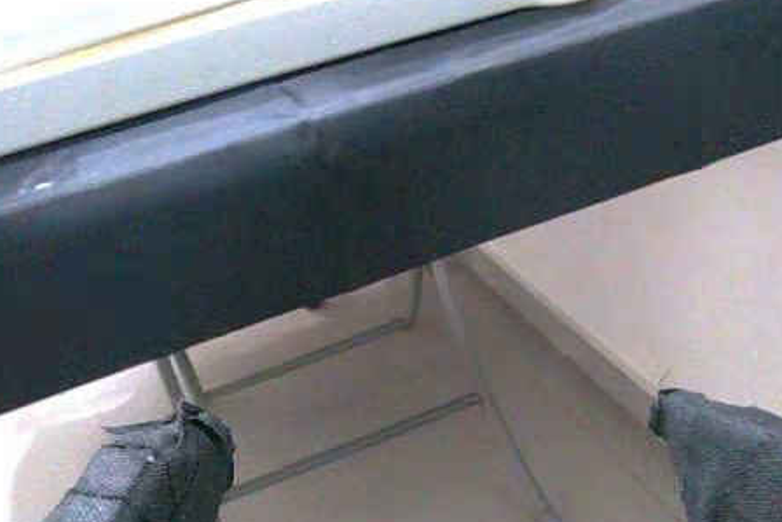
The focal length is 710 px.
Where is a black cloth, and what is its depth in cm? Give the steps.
Pixel: (365, 171)
Opposite edges: (342, 61), (412, 266)
Size in pixels = √((412 − 342)² + (266 − 61)²) = 217 px
Actual size ≈ 13.3 cm
Depth = focal length × actual size / size in pixels = 710 × 13.3 / 217 = 43.5 cm
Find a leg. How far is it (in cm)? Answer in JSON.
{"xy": [547, 517], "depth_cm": 99.9}
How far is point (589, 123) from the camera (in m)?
0.43
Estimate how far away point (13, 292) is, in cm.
38.2
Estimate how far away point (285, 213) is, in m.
0.40
